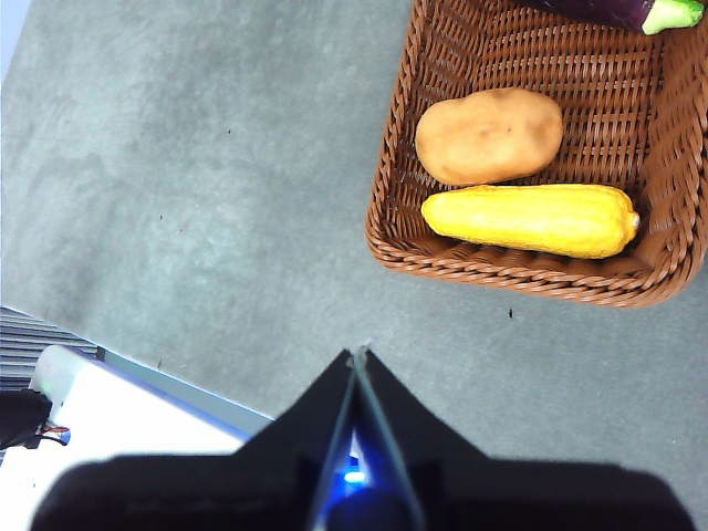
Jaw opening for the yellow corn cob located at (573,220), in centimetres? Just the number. 3.8
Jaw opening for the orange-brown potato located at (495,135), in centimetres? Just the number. 5.5
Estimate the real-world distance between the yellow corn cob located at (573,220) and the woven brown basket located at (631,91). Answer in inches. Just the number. 4.3
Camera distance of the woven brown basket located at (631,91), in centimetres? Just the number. 32.4
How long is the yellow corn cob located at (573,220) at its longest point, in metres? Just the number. 0.125
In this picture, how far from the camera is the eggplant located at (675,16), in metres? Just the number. 0.276
